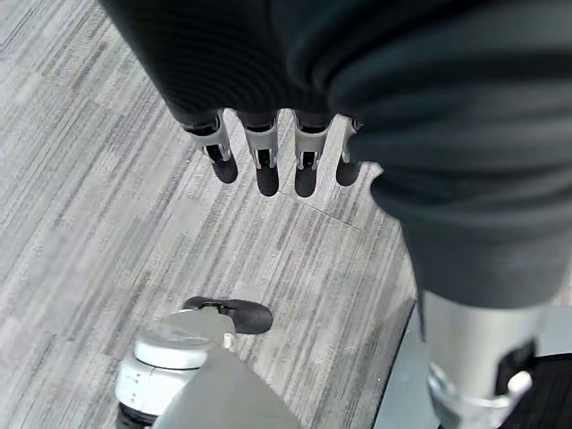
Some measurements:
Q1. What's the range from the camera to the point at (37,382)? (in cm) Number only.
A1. 51.1

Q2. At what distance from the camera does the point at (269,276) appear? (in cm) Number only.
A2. 58.5

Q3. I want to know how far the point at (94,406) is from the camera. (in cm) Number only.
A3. 52.2

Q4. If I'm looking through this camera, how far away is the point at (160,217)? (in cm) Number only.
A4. 57.2

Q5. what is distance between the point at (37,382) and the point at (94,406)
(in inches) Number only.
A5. 4.4

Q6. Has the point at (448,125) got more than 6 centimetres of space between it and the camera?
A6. No.

